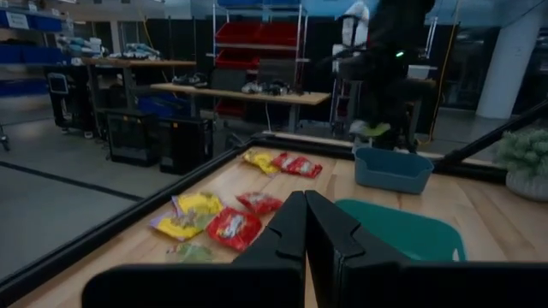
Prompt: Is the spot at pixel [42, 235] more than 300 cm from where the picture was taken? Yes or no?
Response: No.

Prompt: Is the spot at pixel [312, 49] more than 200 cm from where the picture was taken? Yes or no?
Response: Yes.

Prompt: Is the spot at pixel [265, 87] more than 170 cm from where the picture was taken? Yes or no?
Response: Yes.

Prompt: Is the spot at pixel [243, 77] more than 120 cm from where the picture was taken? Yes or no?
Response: Yes.

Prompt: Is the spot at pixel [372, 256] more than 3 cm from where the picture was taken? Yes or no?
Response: Yes.

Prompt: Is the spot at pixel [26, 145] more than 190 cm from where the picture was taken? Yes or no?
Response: Yes.

